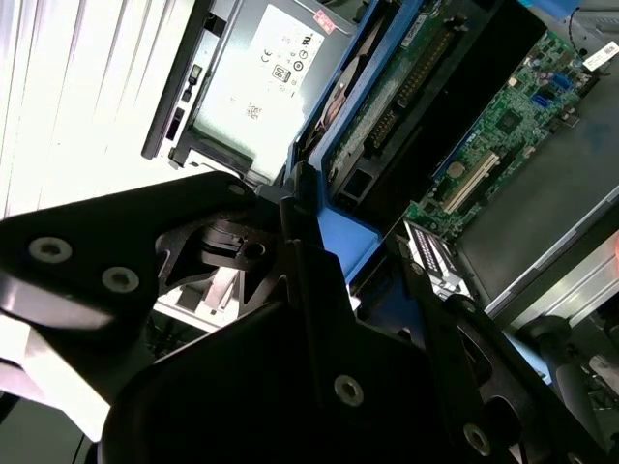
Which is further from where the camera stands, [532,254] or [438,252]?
[438,252]

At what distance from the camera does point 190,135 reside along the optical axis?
287 millimetres

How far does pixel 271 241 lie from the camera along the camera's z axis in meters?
0.112

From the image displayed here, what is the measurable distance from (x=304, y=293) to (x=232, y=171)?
0.230 m

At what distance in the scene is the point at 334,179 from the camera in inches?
5.67

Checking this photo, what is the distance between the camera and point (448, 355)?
0.088 metres

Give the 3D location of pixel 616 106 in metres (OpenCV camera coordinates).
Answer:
(0.289, -0.116, 0.355)

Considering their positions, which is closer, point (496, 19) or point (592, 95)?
point (496, 19)

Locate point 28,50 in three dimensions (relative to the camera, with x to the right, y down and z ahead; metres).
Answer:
(-0.309, -0.198, 0.418)

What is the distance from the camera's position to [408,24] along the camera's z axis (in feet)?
0.439

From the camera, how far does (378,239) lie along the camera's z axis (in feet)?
0.452

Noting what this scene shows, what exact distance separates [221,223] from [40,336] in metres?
0.049

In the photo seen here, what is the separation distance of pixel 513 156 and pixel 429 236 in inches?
5.16

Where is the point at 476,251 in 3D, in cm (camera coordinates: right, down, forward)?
(19.3, 2.5, 43.8)

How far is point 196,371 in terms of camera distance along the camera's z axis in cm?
6.4

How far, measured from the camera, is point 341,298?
87 millimetres

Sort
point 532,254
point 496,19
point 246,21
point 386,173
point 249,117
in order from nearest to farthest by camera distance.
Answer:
1. point 496,19
2. point 386,173
3. point 246,21
4. point 249,117
5. point 532,254

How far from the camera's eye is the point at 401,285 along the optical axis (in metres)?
0.117

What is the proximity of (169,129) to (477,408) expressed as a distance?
10.75 inches

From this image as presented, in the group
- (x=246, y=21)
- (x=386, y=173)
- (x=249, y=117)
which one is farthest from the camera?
(x=249, y=117)

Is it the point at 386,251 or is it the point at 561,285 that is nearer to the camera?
the point at 386,251

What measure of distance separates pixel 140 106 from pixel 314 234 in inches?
16.37
